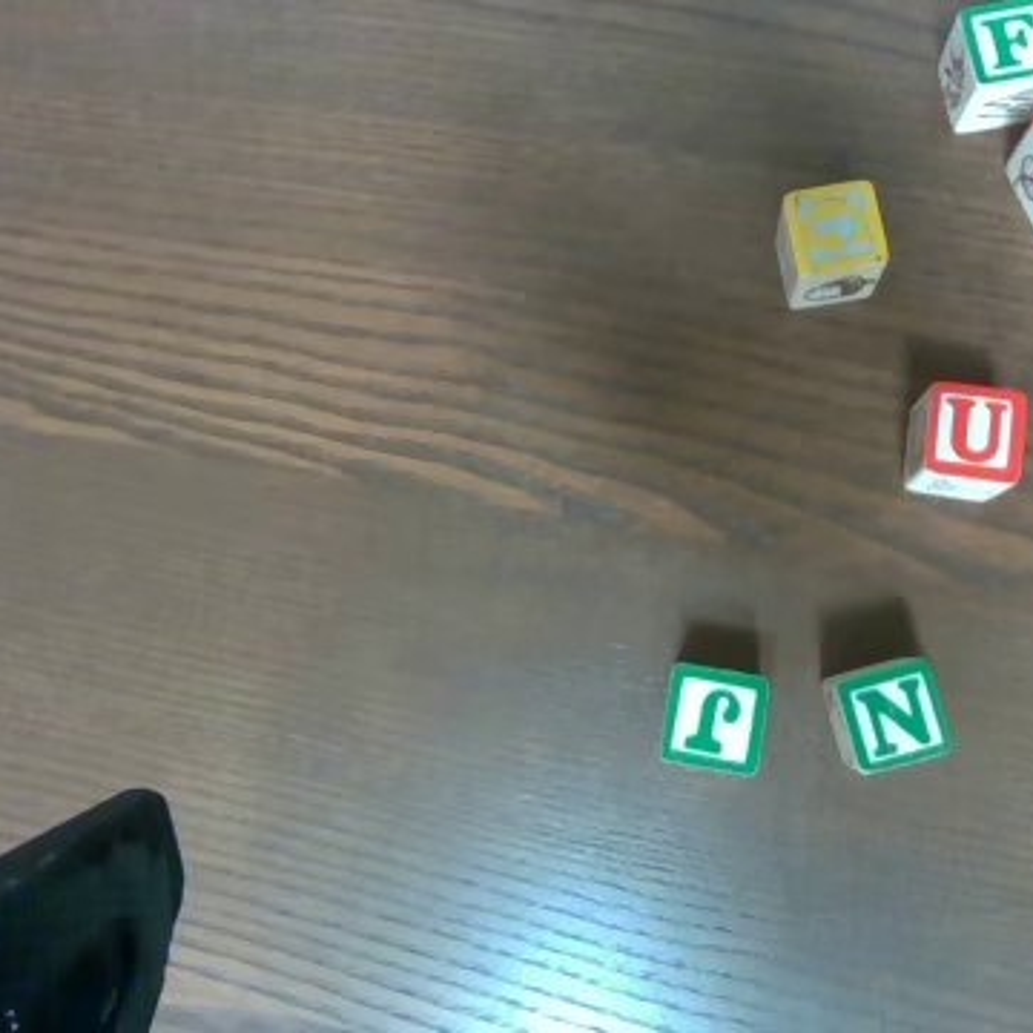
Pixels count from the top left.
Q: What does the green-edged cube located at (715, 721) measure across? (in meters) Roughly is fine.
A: 0.03 meters.
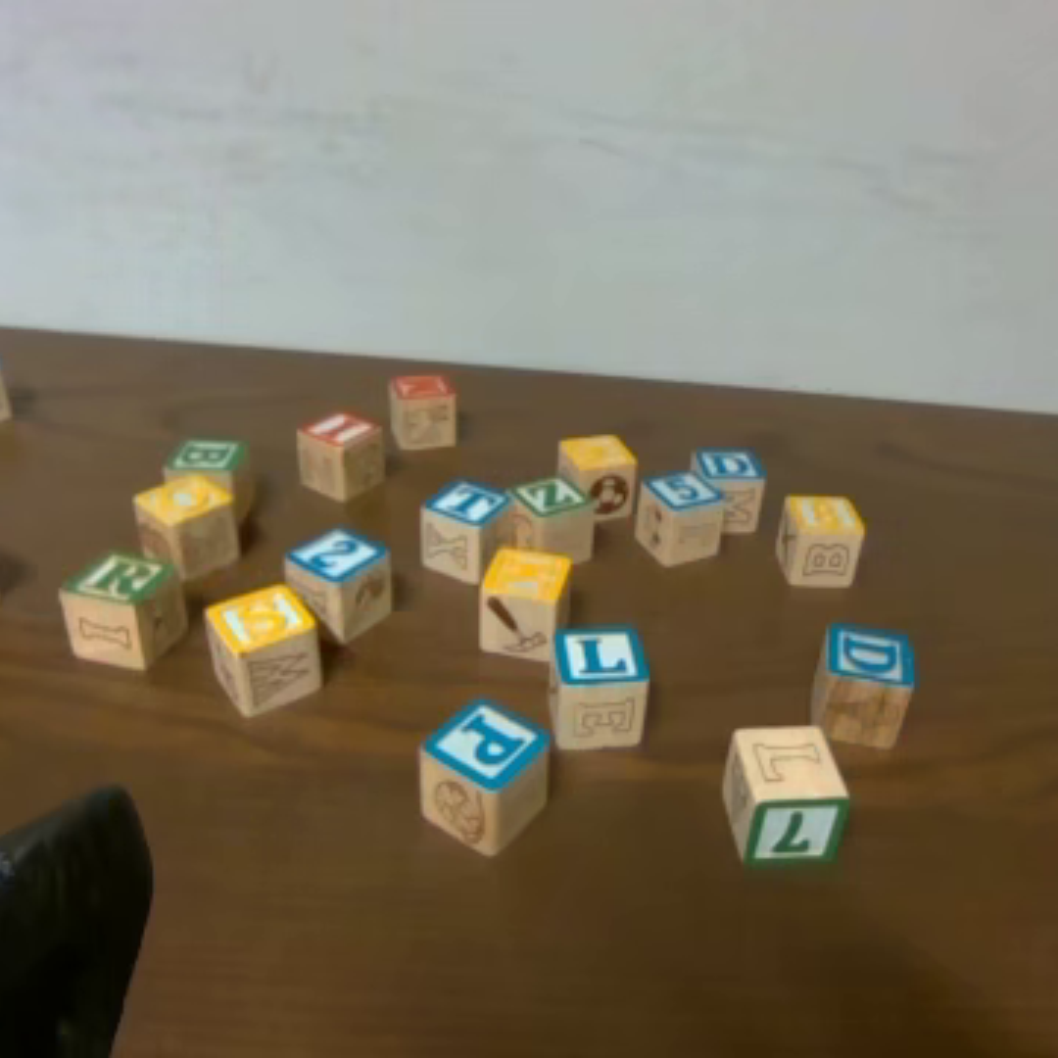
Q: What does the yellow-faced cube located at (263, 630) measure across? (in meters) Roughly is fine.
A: 0.04 meters.
